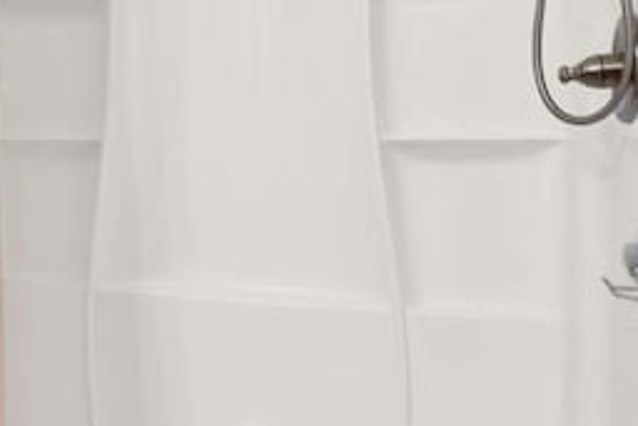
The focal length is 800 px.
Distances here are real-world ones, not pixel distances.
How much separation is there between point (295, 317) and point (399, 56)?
0.62 meters

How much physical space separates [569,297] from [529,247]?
118mm

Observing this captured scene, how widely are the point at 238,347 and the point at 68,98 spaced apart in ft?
2.41

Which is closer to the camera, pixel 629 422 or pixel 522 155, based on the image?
pixel 629 422

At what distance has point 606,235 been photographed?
153 centimetres

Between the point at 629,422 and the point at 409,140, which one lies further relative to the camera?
the point at 409,140

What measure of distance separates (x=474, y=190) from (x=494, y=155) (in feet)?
0.27

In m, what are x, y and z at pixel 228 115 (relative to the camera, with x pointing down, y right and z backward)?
(-0.22, -0.21, -1.83)

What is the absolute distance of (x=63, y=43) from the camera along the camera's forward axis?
1910 mm

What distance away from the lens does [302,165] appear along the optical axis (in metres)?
1.81

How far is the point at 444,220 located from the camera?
1.79 m

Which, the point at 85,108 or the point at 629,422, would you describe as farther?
the point at 85,108

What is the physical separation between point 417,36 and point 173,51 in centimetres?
55

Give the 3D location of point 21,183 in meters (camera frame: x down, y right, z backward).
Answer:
(-0.07, -0.77, -1.97)

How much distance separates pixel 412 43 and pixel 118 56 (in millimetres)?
678

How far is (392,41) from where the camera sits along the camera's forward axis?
1.78 meters

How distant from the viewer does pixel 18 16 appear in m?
1.92

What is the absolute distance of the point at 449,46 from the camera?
1.75m

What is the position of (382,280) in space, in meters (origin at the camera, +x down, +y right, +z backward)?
(0.14, 0.12, -1.80)

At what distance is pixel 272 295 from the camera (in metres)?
1.85

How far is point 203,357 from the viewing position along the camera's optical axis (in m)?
1.90
